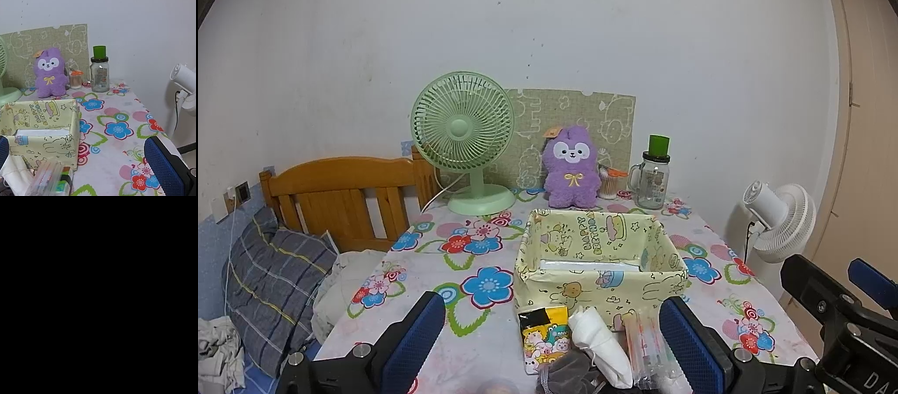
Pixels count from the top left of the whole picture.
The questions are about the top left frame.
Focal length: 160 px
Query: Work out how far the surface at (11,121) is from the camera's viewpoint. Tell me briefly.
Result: That's 39.8cm.
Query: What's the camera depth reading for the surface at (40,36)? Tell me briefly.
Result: Looks like 67.6cm.
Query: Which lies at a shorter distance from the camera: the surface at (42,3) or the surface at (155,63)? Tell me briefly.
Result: the surface at (42,3)
